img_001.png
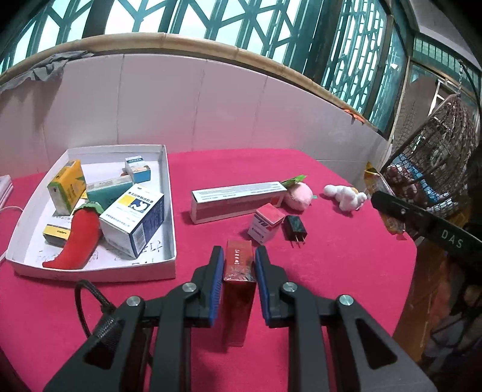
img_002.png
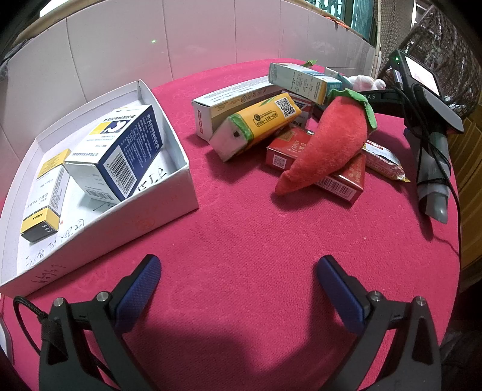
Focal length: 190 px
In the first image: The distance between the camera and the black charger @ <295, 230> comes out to 0.286 metres.
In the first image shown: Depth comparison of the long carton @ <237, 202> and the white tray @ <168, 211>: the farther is the long carton.
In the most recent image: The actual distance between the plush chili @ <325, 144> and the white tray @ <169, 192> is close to 0.104 metres.
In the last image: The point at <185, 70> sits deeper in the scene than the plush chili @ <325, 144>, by 0.231 metres.
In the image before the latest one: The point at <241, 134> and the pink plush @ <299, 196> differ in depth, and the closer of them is the pink plush @ <299, 196>.
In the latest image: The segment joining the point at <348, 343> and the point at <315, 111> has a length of 0.259 metres.
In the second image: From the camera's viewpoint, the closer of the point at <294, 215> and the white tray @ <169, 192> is the white tray @ <169, 192>.
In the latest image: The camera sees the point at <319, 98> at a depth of 0.136 metres.
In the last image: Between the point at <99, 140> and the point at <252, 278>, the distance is 0.150 metres.
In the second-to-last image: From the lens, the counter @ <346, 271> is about 0.260 metres away.
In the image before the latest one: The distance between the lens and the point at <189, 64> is 0.329 metres.
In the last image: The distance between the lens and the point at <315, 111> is 0.217 metres.
